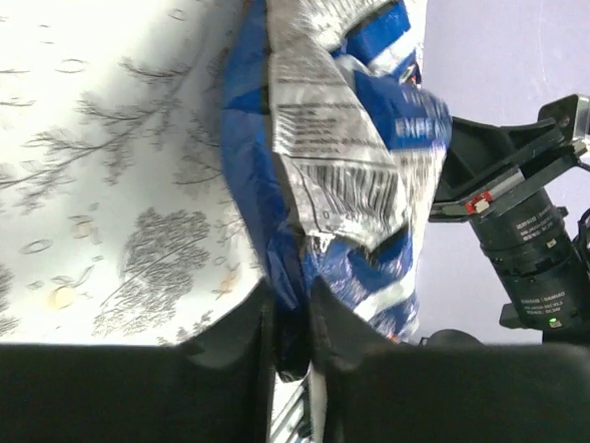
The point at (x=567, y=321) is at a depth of 27.7 centimeters.
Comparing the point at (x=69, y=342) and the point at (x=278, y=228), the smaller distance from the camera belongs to the point at (x=278, y=228).
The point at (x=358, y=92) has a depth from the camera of 17.8 centimeters.
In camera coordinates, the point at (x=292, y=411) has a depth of 34.2 centimeters.
